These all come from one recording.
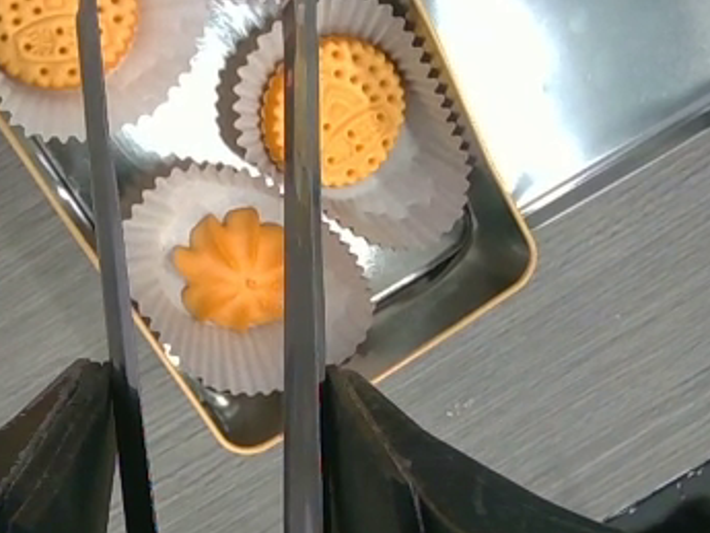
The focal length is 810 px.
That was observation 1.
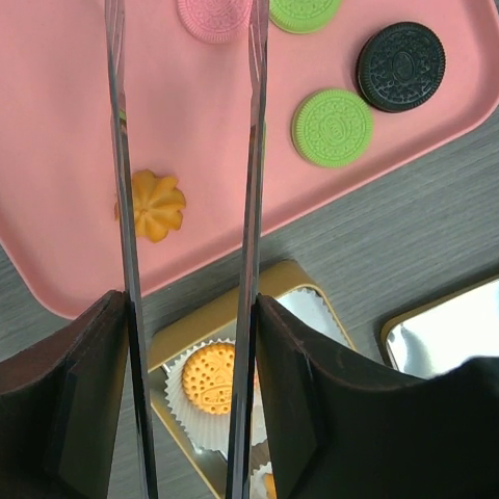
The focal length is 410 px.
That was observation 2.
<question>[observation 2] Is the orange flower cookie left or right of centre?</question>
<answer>left</answer>
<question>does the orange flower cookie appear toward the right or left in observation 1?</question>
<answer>left</answer>
